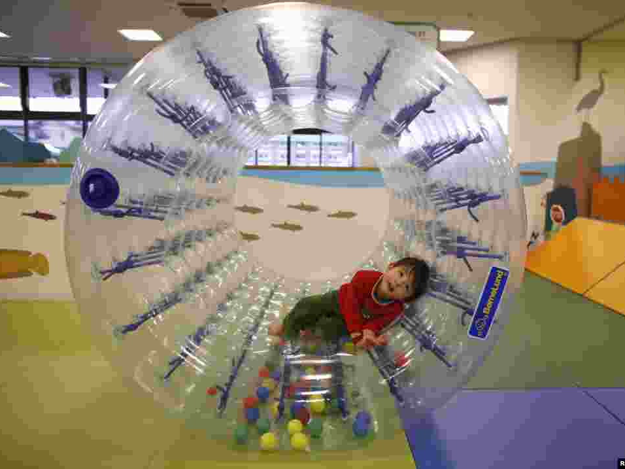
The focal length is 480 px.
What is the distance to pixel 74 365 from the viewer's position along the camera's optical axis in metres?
2.38

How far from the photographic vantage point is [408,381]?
5.62ft

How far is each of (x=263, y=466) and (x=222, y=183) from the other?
135 centimetres

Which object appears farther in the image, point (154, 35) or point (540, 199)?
point (154, 35)

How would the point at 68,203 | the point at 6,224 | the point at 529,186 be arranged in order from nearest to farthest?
the point at 68,203, the point at 6,224, the point at 529,186

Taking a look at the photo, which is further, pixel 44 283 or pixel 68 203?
pixel 44 283

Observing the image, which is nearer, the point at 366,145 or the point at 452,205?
the point at 452,205

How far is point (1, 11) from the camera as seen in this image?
5742mm

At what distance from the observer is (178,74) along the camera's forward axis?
158 cm

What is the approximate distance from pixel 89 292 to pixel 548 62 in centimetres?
690

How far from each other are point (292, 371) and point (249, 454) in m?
0.32

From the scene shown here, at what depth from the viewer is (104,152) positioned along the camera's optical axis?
1.52 metres

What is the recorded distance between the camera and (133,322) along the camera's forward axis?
1.62 metres

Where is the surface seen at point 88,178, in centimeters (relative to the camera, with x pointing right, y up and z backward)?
(-70, 18, -149)

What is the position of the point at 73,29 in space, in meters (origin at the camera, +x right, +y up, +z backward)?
(-3.20, 2.75, -6.39)

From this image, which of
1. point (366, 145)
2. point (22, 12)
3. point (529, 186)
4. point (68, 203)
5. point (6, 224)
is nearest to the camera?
point (68, 203)

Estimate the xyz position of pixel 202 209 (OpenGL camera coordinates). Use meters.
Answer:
(-0.51, 0.11, -2.21)

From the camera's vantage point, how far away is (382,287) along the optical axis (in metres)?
1.85

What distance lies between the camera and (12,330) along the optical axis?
2.87 meters

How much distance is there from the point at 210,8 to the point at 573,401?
527 cm

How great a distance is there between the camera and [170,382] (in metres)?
1.66

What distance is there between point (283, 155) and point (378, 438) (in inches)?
294

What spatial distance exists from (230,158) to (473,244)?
1218 millimetres
